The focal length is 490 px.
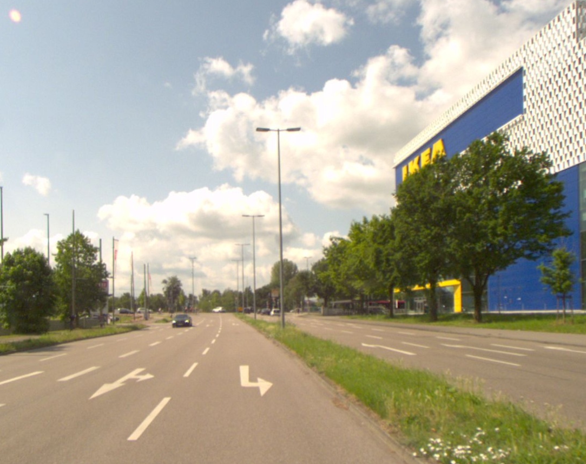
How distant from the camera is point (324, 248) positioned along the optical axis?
251 feet

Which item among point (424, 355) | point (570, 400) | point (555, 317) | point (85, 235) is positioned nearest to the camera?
point (570, 400)

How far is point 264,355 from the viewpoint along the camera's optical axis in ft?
57.1

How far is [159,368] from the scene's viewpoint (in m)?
13.9

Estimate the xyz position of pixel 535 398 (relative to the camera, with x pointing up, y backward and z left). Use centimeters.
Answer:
(-290, -870, -411)

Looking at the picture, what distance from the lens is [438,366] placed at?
13.4 m

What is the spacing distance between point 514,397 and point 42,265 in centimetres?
3550

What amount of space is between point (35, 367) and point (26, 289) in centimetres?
2295

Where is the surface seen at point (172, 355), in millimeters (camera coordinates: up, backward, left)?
(-4673, -17912, 4687)

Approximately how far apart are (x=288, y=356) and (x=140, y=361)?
16.6ft

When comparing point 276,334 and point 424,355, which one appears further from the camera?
point 276,334

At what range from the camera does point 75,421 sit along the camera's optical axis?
701cm

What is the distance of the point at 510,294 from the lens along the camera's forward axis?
6624cm

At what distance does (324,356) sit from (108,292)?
130ft

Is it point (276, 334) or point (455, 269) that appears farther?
point (455, 269)

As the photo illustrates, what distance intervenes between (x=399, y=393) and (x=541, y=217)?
33995 millimetres

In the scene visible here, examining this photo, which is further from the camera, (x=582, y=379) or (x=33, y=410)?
(x=582, y=379)

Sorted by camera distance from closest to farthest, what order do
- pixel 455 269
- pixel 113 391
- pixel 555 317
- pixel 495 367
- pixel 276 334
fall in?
pixel 113 391
pixel 495 367
pixel 276 334
pixel 555 317
pixel 455 269

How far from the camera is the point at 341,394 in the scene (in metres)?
8.36

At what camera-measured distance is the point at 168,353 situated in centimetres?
1855

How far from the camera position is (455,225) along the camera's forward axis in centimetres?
4535

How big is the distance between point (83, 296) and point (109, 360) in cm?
3362

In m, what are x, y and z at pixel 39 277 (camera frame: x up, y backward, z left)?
(-3.33, -35.38, 19.42)
